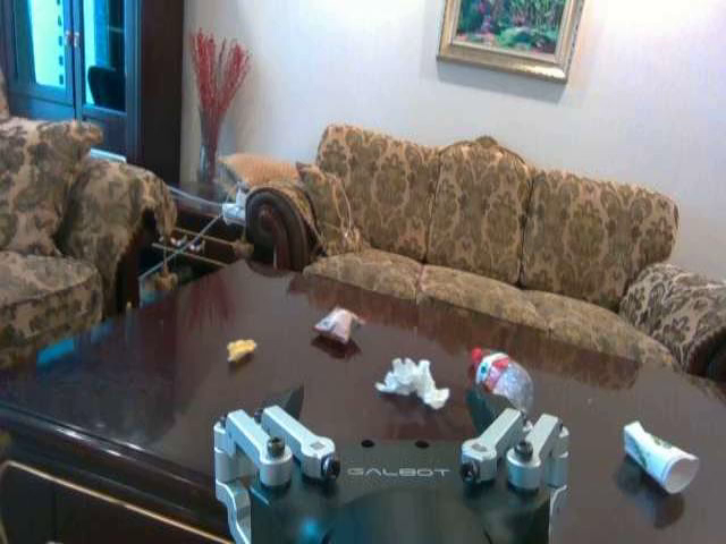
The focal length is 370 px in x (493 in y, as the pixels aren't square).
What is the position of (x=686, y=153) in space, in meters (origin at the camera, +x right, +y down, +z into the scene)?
(1.890, -0.541, 2.178)

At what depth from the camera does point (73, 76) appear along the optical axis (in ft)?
7.885

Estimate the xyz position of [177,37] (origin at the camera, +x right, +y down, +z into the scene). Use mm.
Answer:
(-1353, -1257, 2588)

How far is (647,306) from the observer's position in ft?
5.912

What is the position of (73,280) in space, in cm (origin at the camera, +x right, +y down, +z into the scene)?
(-88.6, 1.3, 109.3)

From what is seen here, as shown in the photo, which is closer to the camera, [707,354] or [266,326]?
[266,326]

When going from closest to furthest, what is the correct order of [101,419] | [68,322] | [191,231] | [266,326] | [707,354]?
[101,419]
[266,326]
[68,322]
[707,354]
[191,231]

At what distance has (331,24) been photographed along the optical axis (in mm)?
2456

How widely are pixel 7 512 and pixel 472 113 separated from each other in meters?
2.423

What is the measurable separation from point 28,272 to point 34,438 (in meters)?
0.751

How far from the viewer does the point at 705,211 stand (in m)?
2.200

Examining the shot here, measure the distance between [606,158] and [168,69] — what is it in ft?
9.596

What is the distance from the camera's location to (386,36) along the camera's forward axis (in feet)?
7.890

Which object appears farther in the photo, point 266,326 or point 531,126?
point 531,126

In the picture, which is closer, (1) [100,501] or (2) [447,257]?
(1) [100,501]

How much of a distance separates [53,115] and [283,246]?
200.6cm

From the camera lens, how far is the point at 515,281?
6.912 ft

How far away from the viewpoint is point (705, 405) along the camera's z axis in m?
0.943

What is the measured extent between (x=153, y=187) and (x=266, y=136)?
137.8 cm

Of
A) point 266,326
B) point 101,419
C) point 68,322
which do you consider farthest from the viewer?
point 68,322

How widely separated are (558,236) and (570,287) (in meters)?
0.221

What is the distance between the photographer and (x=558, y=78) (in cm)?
223.7

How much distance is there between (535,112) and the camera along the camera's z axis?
90.69 inches
